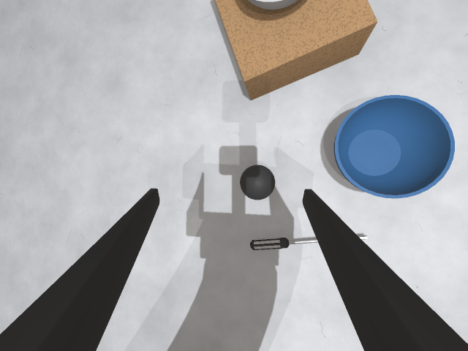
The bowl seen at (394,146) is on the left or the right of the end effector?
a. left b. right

b. right

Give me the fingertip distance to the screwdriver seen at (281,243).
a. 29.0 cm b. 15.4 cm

b. 15.4 cm

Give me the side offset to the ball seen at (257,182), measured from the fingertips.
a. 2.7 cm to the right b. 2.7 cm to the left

a. 2.7 cm to the right

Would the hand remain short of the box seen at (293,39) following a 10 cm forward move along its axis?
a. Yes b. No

a. Yes

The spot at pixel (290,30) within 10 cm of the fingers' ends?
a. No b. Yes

a. No

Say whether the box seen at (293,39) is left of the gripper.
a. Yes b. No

b. No

